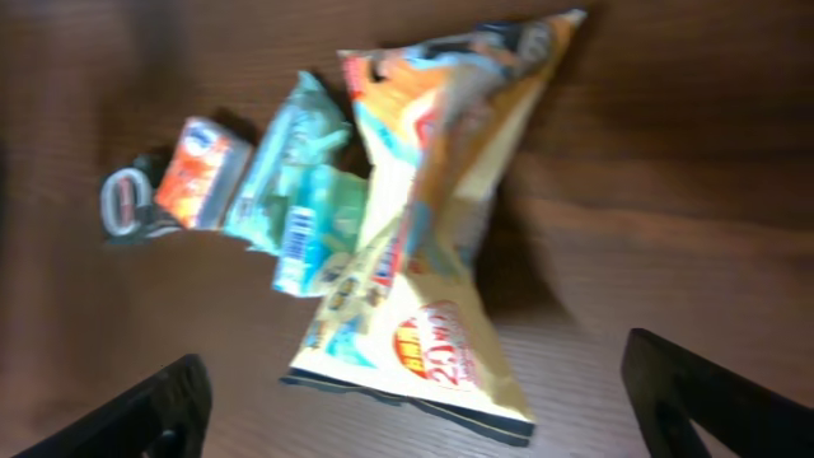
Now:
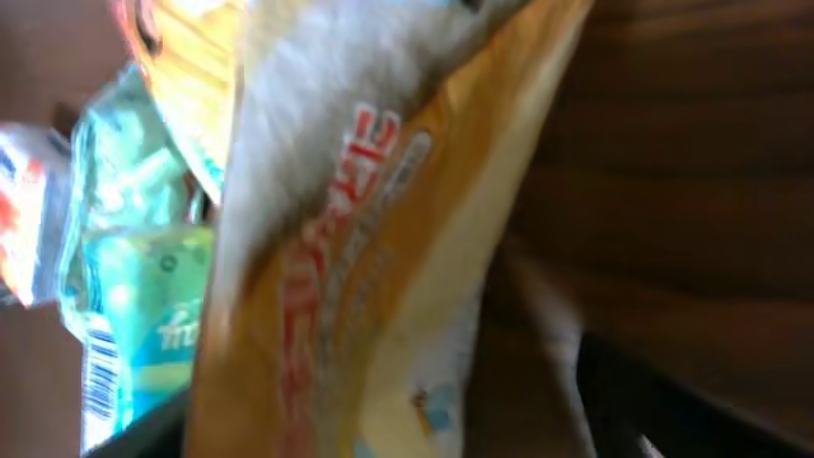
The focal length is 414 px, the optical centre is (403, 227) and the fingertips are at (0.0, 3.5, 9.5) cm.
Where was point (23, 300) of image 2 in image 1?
[191, 225]
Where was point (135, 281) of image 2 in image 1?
[329, 188]
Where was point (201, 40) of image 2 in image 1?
[416, 79]
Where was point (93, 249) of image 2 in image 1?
[308, 172]
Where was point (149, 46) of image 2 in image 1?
[378, 79]
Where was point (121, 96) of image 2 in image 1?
[312, 104]
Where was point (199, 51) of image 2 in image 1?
[412, 83]
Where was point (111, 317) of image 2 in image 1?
[312, 205]
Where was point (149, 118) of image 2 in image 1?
[330, 117]
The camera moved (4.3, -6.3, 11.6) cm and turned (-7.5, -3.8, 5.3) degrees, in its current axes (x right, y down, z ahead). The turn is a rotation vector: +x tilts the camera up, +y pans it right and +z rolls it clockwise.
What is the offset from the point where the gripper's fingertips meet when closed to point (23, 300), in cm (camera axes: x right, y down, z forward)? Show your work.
In image 1: (191, 225)
Lens distortion: small
Without the rotation = (191, 225) rotated by (7.5, 3.8, -5.3) degrees = (222, 189)
Shift in x = 222 - 23 = 199 px
Pixels from centre = 222 - 403 = -181 px
Depth = (focal length * move right - pixels from centre * move ahead) / shift = (414 * 4.3 - (-181) * 11.6) / 199 = (1780.2 - (-2099.6)) / 199 = 3879.8 / 199 = 19.5 cm
Right of the camera: about -18.1 cm
Down from the camera: about 3.5 cm
Offset = (right, down, depth) - fingertips = (-18.1, 3.5, 19.5) - (0.0, 3.5, 9.5) = (-18.1, 0.0, 10.0) cm
Would the fingertips close on that exact spot? no
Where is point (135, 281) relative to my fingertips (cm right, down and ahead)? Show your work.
In image 1: (329, 188)
Lens distortion: small
Without the rotation = (329, 188) rotated by (7.5, 3.8, -5.3) degrees = (350, 139)
Shift in x = 350 - 135 = 215 px
Pixels from centre = 350 - 403 = -53 px
Depth = (focal length * move right - pixels from centre * move ahead) / shift = (414 * 4.3 - (-53) * 11.6) / 215 = (1780.2 - (-614.8)) / 215 = 2395 / 215 = 11.1 cm
Right of the camera = (x - centre x) * depth / focal length = (135 - 403) * 11.1 / 414 = -7.2 cm
Down from the camera = (y - centre y) * depth / focal length = (281 - 227) * 11.1 / 414 = 1.4 cm
Offset = (right, down, depth) - fingertips = (-7.2, 1.4, 11.1) - (0.0, 3.5, 9.5) = (-7.2, -2.1, 1.6) cm
Would the fingertips close on that exact spot? no
